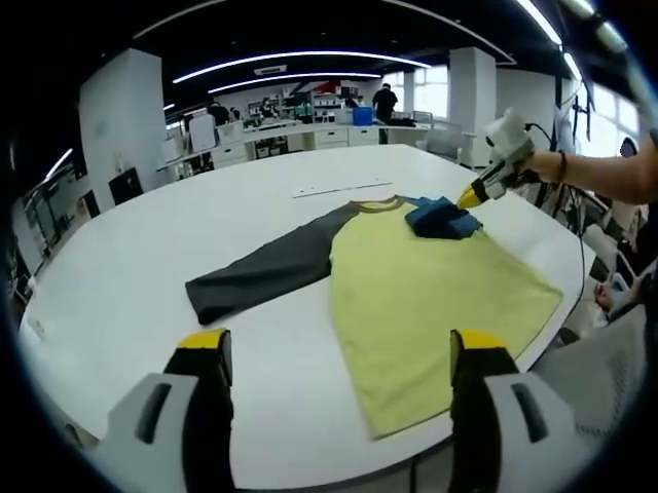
farther object (the thin white strip at <340, 188> | pixel <346, 370>): the thin white strip at <340, 188>
measured depth of pixel <409, 252>: 34.4 centimeters
extra camera distance pixel <414, 125> compared to pixel <433, 370>: 235.4 centimeters
